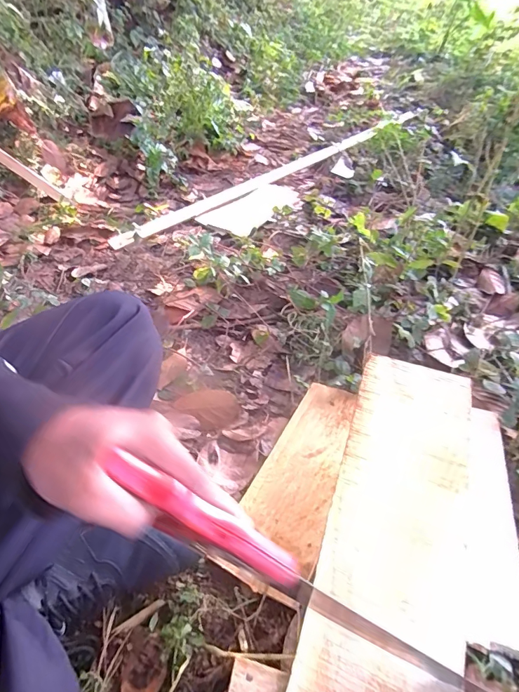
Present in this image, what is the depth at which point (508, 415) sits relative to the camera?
0.63m

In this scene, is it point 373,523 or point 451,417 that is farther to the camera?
point 451,417

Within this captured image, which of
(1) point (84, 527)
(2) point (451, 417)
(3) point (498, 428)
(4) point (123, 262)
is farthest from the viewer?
(4) point (123, 262)

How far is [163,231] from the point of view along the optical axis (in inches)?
42.96

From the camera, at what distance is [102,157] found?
1324 mm

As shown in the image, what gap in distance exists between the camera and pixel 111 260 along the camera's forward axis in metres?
0.96

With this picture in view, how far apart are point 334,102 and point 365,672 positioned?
228.4cm

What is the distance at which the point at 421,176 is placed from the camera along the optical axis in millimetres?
1327

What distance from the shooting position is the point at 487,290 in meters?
0.85

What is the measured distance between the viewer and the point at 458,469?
0.46 metres

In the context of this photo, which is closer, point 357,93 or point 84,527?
point 84,527

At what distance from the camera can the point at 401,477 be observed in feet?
1.48

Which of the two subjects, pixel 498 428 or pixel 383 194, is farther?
pixel 383 194

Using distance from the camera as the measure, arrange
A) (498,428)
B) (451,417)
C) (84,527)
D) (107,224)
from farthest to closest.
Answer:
(107,224), (498,428), (451,417), (84,527)

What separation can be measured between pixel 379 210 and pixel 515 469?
801 mm

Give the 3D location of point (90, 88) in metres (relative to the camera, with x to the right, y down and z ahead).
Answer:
(-0.675, -1.029, 1.501)

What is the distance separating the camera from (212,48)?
7.364ft

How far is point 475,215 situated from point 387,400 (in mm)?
684

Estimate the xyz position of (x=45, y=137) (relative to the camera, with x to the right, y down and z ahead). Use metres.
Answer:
(-0.726, -0.707, 1.266)

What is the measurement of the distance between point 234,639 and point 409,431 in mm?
281

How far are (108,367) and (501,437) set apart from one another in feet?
1.73

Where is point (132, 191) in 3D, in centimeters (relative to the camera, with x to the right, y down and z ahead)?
(-40.9, -49.4, 123.5)

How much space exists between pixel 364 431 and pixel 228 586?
22.7 centimetres
